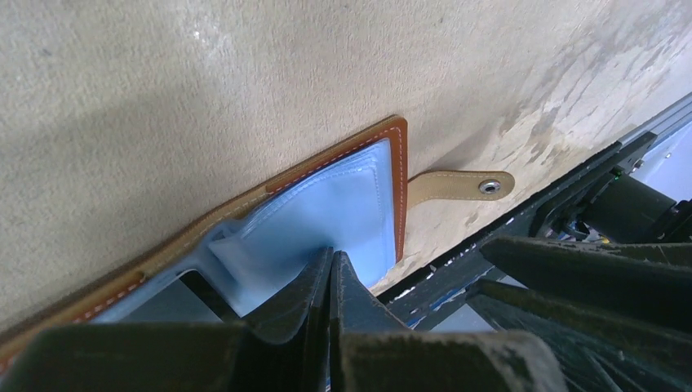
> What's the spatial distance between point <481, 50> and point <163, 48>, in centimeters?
11.3
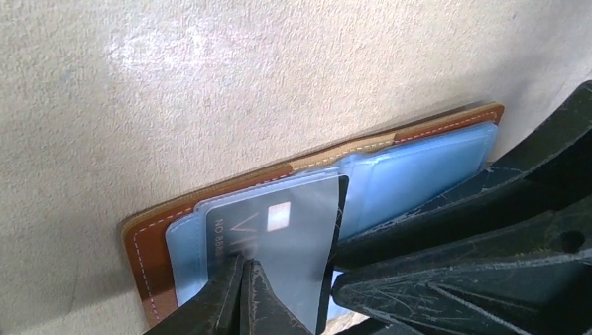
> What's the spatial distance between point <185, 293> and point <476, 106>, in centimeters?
14.3
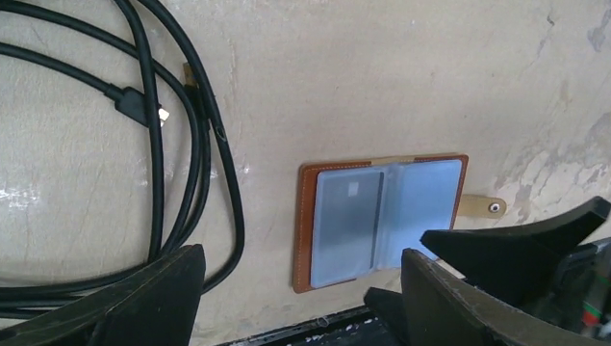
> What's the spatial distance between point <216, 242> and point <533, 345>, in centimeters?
23.8
